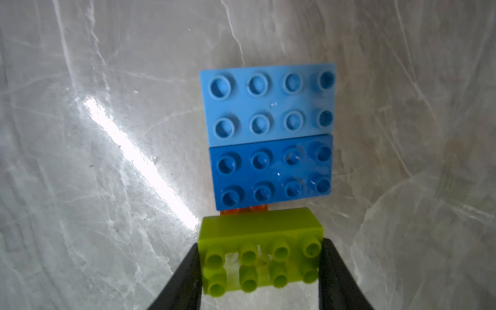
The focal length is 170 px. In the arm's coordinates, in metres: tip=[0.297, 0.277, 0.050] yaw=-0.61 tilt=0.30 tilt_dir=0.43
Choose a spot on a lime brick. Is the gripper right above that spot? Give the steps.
Lime brick: pixel (260, 227)
Spot straight below the gripper: (247, 253)
Error right in the image ~ 0.005 m
Error up in the image ~ 0.018 m
Image right, in the arm's axes = (cos(yaw), sin(yaw)) = (cos(-0.61), sin(-0.61)) = (0.820, -0.573)
Image up, in the arm's axes = (-sin(yaw), cos(yaw)) = (0.573, 0.820)
Move = error right * image right + error up * image up = 0.005 * (0.820, -0.573) + 0.018 * (0.573, 0.820) = (0.014, 0.012) m
Target = tip + move = (0.297, 0.277) + (0.014, 0.012) = (0.311, 0.289) m
Length of the move = sqrt(0.014**2 + 0.012**2) = 0.018 m
Lined up (within 0.02 m)? 0.018 < 0.02, so yes
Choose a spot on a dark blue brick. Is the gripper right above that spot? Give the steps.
Dark blue brick: pixel (270, 171)
Spot straight below the gripper: (247, 253)
Error right in the image ~ 0.011 m
Error up in the image ~ 0.043 m
Image right, in the arm's axes = (cos(yaw), sin(yaw)) = (cos(-0.61), sin(-0.61)) = (0.820, -0.573)
Image up, in the arm's axes = (-sin(yaw), cos(yaw)) = (0.573, 0.820)
Move = error right * image right + error up * image up = 0.011 * (0.820, -0.573) + 0.043 * (0.573, 0.820) = (0.034, 0.029) m
Target = tip + move = (0.297, 0.277) + (0.034, 0.029) = (0.331, 0.306) m
Length of the move = sqrt(0.034**2 + 0.029**2) = 0.045 m
Lined up (within 0.02 m)? 0.045 >= 0.02, so no
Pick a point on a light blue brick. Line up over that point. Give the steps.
Light blue brick: pixel (268, 102)
Spot straight below the gripper: (247, 253)
Error right in the image ~ 0.009 m
Error up in the image ~ 0.075 m
Image right, in the arm's axes = (cos(yaw), sin(yaw)) = (cos(-0.61), sin(-0.61)) = (0.820, -0.573)
Image up, in the arm's axes = (-sin(yaw), cos(yaw)) = (0.573, 0.820)
Move = error right * image right + error up * image up = 0.009 * (0.820, -0.573) + 0.075 * (0.573, 0.820) = (0.050, 0.056) m
Target = tip + move = (0.297, 0.277) + (0.050, 0.056) = (0.347, 0.333) m
Length of the move = sqrt(0.050**2 + 0.056**2) = 0.075 m
Lined up to begin with (within 0.02 m)? 0.075 >= 0.02, so no
